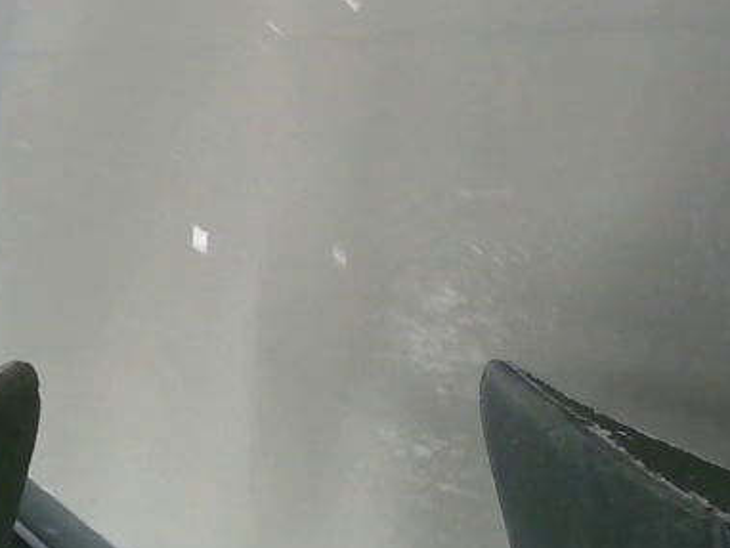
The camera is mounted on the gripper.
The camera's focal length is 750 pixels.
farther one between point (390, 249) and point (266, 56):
Point (266, 56).
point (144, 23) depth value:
275 millimeters.
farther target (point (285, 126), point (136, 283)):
Point (136, 283).
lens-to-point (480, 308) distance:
179 millimeters.
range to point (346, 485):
200 millimeters.
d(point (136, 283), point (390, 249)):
115 millimeters.
